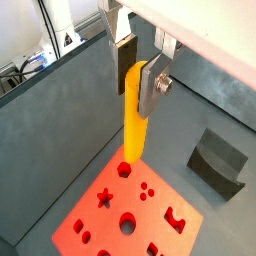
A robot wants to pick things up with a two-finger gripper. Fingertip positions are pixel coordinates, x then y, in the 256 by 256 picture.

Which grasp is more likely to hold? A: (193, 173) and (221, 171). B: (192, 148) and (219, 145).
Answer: A

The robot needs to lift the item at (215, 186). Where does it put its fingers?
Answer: [[208, 187], [218, 168]]

